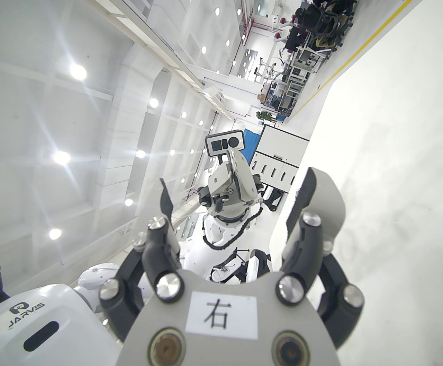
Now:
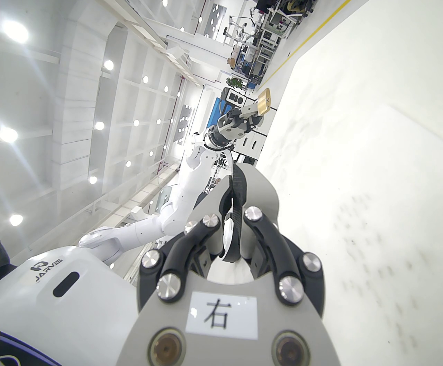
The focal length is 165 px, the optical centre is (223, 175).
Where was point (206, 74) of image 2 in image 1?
[238, 109]
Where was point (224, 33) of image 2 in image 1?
[255, 73]
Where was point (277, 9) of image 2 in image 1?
[306, 47]
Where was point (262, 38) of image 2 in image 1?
[291, 74]
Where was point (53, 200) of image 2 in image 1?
[90, 219]
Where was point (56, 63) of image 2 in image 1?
[110, 100]
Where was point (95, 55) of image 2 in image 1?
[143, 94]
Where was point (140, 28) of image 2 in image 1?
[182, 72]
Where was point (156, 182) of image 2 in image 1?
[185, 208]
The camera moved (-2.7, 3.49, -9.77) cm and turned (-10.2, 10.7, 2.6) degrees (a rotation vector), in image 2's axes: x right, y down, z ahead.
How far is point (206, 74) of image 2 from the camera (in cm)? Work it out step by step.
In image 1: (238, 109)
Lens distortion: small
Corrected for the turn = (238, 109) rotated by (10.2, -10.7, -2.6) degrees = (203, 72)
Parallax in x = 203 - 206 = -3 px, too small to triangulate
Estimated depth ≈ 615.0 cm
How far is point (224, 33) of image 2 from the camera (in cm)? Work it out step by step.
In image 1: (255, 73)
Lens distortion: too large to triangulate
Estimated depth ≈ 535.7 cm
